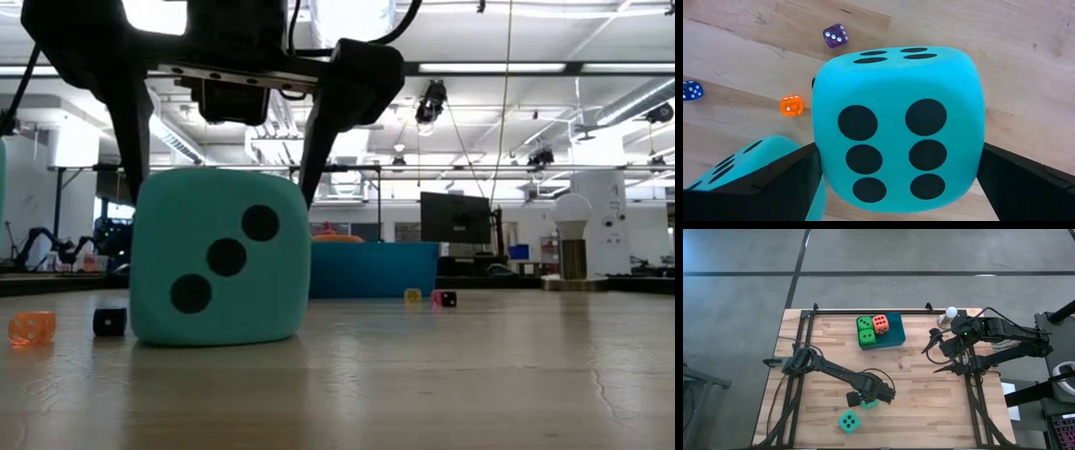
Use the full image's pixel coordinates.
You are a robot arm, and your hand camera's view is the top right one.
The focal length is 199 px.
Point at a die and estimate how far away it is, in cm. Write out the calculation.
Pixel: (897, 126)
Edge pixels: (813, 132), (985, 128)
Apparent size = sqrt((985 - 813)^2 + (132 - 128)^2) = 172 px
Physical size ≈ 7.8 cm
Distance = focal length * physical size / apparent size = 199 * 7.8 / 172 = 9.0 cm
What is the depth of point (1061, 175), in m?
0.066
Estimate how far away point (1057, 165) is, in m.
0.185
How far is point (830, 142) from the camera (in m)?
0.090
